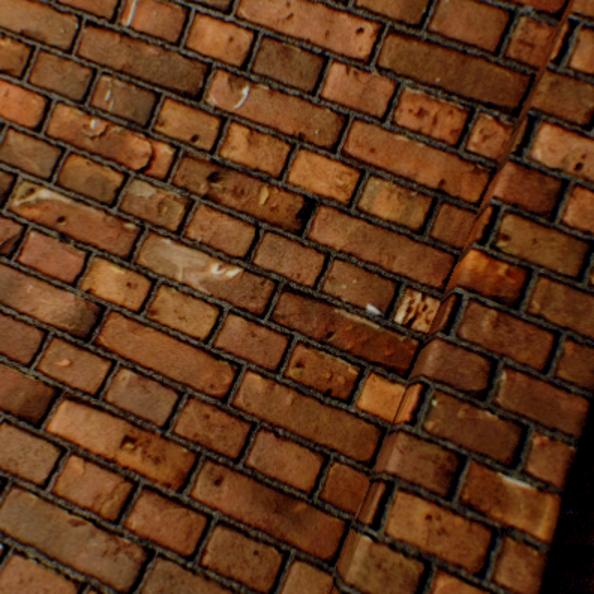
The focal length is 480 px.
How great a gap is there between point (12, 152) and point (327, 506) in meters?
1.01

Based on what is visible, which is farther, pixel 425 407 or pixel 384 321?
pixel 384 321

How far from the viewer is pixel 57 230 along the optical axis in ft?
3.49

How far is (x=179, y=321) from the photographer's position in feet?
3.28

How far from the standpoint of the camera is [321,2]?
100 cm

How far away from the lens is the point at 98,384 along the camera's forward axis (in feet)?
3.21

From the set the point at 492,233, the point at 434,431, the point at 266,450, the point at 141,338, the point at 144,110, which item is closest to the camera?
the point at 434,431

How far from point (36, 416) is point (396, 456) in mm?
704

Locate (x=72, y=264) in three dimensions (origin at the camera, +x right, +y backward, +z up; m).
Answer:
(-0.47, -1.05, 0.07)

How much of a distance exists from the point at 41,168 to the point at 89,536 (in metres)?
0.77

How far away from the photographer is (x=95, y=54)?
3.60 feet

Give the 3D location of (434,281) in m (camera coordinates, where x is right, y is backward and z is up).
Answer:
(0.28, -0.95, 0.03)

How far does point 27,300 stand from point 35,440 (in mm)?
289

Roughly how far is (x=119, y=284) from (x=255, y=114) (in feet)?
1.50

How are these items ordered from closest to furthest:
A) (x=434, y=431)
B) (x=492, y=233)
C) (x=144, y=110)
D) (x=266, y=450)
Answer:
1. (x=434, y=431)
2. (x=492, y=233)
3. (x=266, y=450)
4. (x=144, y=110)

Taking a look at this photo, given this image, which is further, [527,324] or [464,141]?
[464,141]

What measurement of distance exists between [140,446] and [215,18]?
35.0 inches

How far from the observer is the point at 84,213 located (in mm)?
1064

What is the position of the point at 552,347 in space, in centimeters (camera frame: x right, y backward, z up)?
(43, -78, -9)

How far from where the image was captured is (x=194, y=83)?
1.06 metres

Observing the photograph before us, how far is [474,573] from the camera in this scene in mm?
685

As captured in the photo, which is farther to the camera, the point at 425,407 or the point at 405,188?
the point at 405,188

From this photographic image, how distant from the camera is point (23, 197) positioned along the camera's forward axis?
1086 mm
